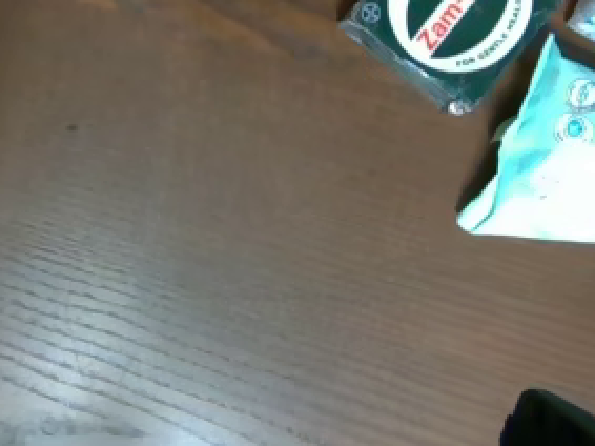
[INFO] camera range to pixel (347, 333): 32 cm
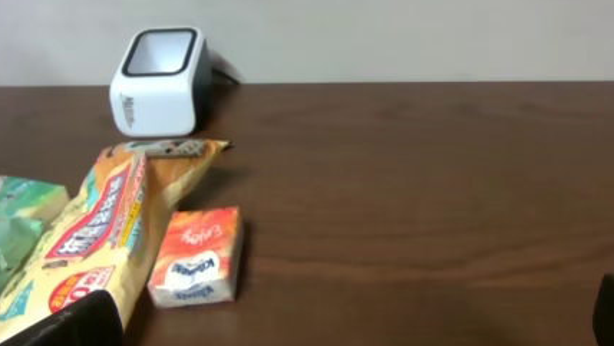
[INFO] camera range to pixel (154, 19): 60 cm
